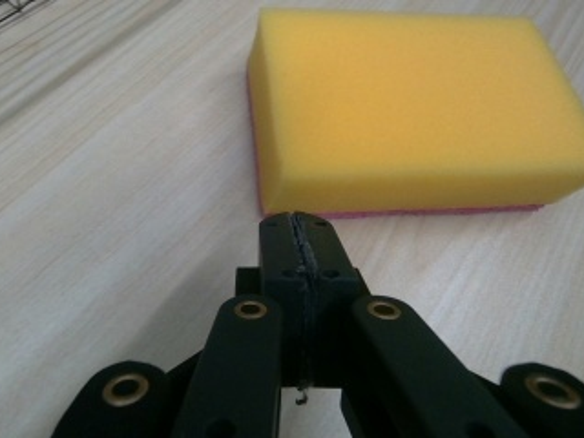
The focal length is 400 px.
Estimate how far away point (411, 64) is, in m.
0.137
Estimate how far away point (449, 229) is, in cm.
14.7
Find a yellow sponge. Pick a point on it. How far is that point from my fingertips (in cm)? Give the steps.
Where the fingertips would meet: pixel (291, 245), depth: about 11.4 cm
Yellow sponge: pixel (420, 114), depth: about 12.8 cm
Forward = object depth - fingertip depth = 12.8 - 11.4 = 1.4 cm
Right of the fingertips: about 4.3 cm
Down from the fingertips: about -4.2 cm
Total distance = sqrt(forward^2 + right^2 + down^2) = sqrt(1.4^2 + 4.3^2 + (-4.2)^2) = 6.2 cm
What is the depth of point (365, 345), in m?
0.064
